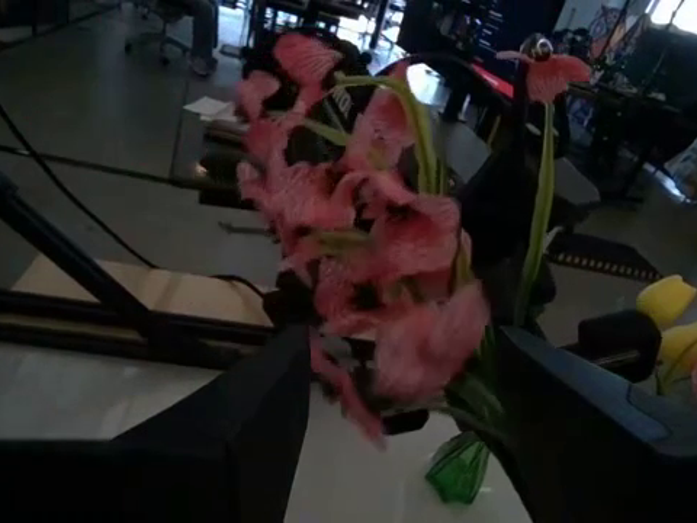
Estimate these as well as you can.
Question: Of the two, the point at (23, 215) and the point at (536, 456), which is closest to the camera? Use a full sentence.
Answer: Between the point at (23, 215) and the point at (536, 456), the one more in the foreground is the point at (536, 456).

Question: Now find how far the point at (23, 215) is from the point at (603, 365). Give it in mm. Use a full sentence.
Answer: In the real scene, the point at (603, 365) and the point at (23, 215) are separated by 496 millimetres, point to point.

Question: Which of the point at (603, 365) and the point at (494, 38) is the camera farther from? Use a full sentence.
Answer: Checking the point at (603, 365) against the point at (494, 38), the farther from the camera turns out to be the point at (494, 38).

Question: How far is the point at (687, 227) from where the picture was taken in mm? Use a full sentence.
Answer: The camera sees the point at (687, 227) at a depth of 4247 millimetres.

